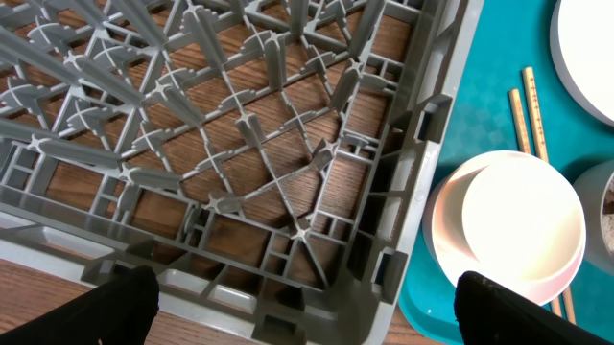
Query: Euclidean distance, fingertips → the teal tray at (510,47)?
Result: approximately 315 mm
